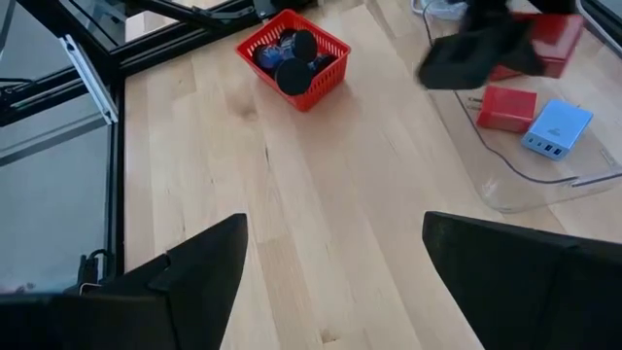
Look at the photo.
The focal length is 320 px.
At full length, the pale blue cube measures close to 6 centimetres.
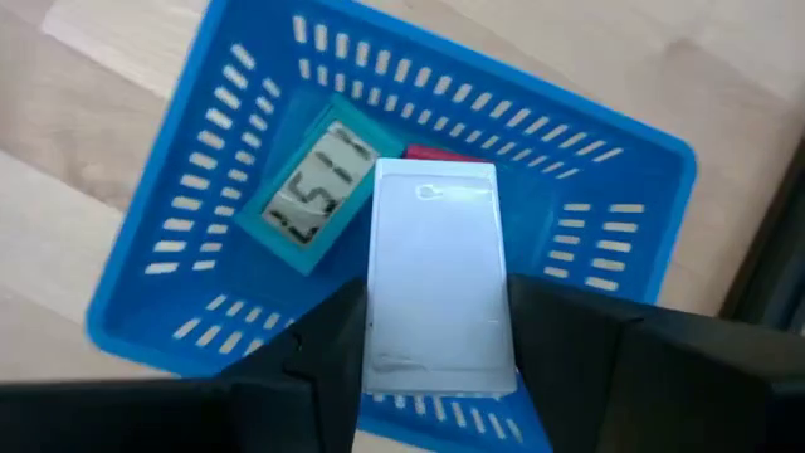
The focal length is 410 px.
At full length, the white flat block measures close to 6 centimetres.
